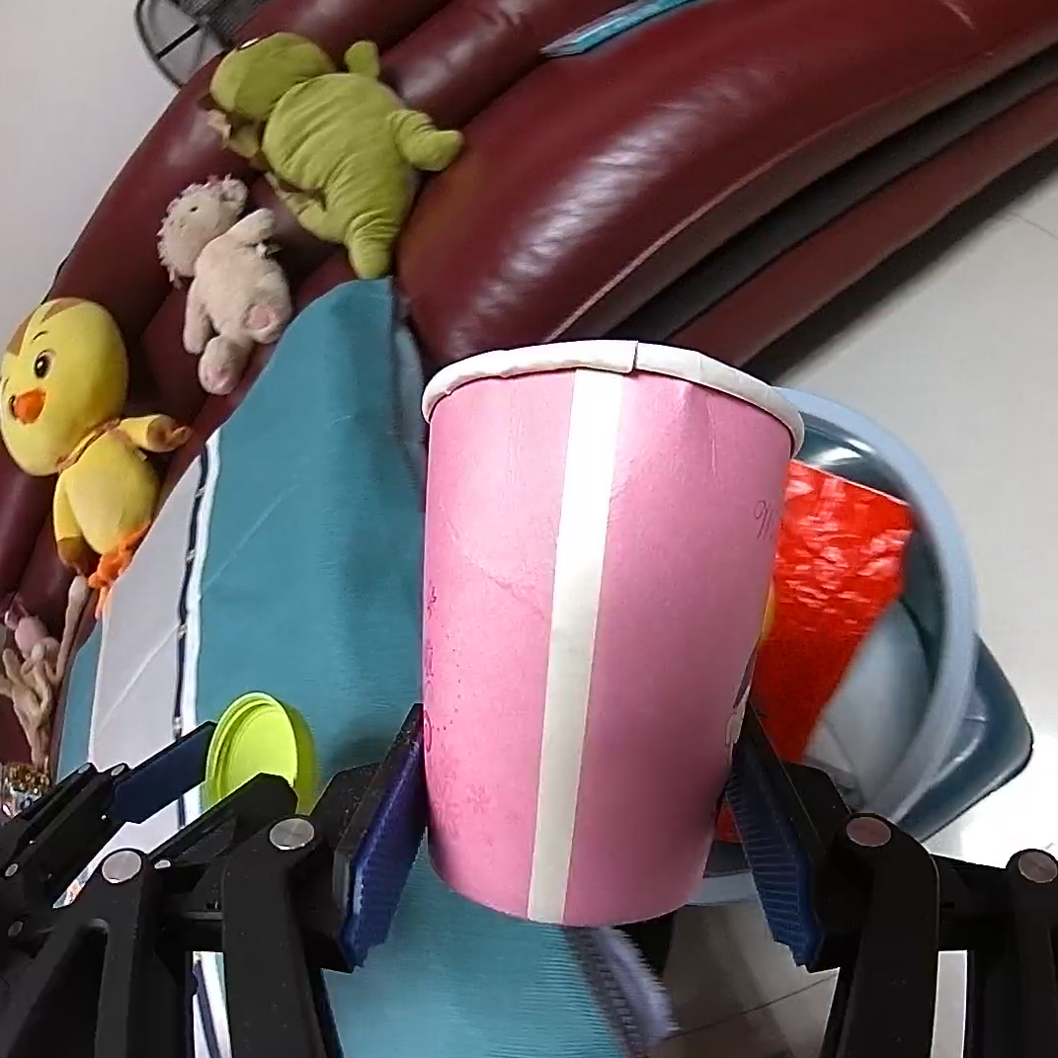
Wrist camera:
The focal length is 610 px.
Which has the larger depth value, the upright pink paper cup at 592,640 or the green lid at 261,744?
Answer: green lid
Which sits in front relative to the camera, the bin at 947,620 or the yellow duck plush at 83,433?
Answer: bin
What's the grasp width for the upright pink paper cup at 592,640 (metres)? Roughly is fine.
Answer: 0.05
